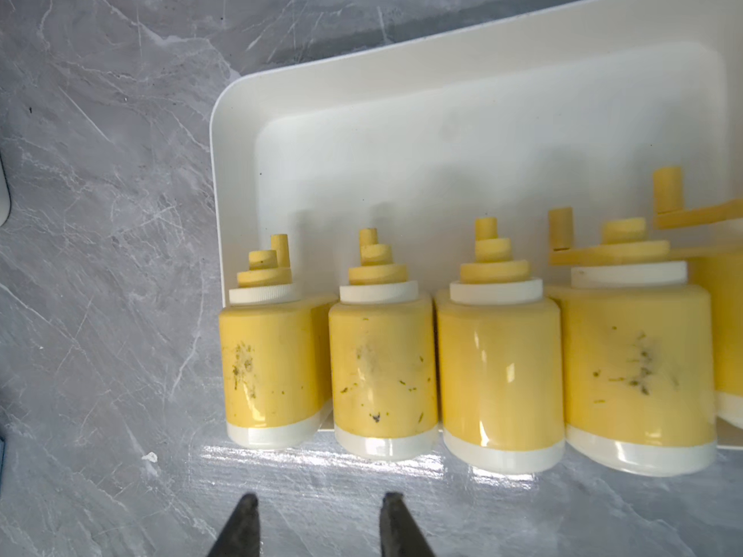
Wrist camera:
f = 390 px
**Question:** I'm aiming for the white plastic tray located at 437,96: left or right from here? Use a full sentence.
**Answer:** With the gripper as reference, the white plastic tray located at 437,96 sits to the right.

**Question:** Along the gripper's axis, how far is the white plastic tray located at 437,96 ahead of the jaws? A rough figure will do. Use a full sentence.
**Answer:** The remaining forward travel before the fingers are even with the white plastic tray located at 437,96 is 19cm.

**Question:** Am I supposed to move up or down in my camera frame to point at the white plastic tray located at 437,96? Use a full sentence.
**Answer:** The gripper, to aim squarely at the white plastic tray located at 437,96, must move in the image up.

